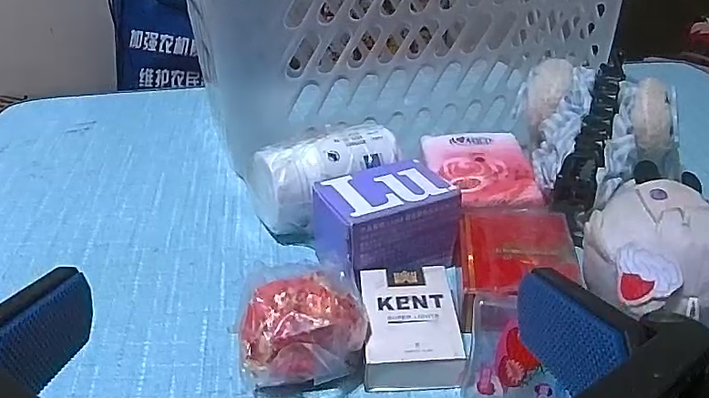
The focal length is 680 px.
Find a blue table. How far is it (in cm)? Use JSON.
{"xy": [120, 202], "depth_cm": 36.8}
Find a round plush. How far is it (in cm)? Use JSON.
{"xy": [667, 248], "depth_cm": 21.8}
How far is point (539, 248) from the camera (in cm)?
26.0
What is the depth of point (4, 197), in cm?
37.8
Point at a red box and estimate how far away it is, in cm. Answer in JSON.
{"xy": [517, 248], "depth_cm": 26.5}
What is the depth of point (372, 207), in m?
0.278
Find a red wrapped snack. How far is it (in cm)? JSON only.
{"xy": [298, 325], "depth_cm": 22.6}
